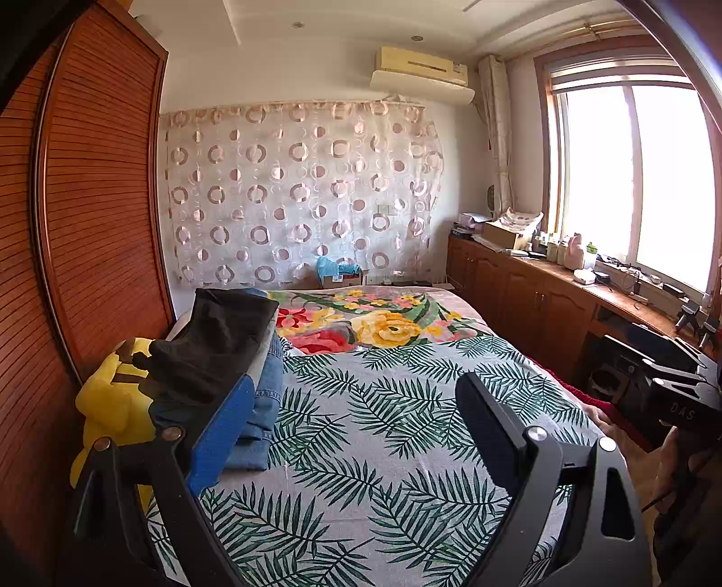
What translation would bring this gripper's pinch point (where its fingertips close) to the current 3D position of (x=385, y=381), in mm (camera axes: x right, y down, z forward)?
(54, 99, 332)

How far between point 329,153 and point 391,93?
2.426 feet

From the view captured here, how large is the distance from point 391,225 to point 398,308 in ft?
3.325

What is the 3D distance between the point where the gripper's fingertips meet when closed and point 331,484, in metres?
0.233

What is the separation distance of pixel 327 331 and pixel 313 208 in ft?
3.949

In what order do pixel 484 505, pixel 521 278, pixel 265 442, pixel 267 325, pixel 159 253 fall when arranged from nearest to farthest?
1. pixel 484 505
2. pixel 265 442
3. pixel 267 325
4. pixel 159 253
5. pixel 521 278

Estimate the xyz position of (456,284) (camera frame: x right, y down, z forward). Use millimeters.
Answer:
(854, -156, 2204)

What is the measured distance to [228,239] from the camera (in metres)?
1.930

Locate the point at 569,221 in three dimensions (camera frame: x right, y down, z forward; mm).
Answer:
(1542, -589, 1488)

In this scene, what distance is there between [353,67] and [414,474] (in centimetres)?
243.5

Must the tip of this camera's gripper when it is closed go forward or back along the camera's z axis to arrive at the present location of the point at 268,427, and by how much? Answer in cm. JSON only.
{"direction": "forward", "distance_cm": 17.7}

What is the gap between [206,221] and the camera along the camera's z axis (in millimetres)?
1839

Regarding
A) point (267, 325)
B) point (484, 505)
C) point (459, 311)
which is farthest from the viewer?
point (459, 311)

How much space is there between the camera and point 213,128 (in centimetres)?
157.7

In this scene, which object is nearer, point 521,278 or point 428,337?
point 428,337

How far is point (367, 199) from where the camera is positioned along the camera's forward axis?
2.031 m

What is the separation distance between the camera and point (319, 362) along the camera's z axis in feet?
1.673

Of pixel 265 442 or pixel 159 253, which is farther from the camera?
pixel 159 253

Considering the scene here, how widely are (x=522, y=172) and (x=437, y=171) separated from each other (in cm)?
71.0

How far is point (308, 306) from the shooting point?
132.3 centimetres

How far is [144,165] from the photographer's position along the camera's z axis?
2.653 feet

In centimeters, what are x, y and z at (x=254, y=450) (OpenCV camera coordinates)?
(-12.2, 18.0, 29.3)

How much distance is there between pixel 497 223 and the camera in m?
1.812

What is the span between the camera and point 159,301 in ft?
3.420

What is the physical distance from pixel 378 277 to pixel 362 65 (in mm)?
1797

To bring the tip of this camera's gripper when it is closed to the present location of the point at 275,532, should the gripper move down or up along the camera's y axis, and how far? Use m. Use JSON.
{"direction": "down", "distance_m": 0.205}
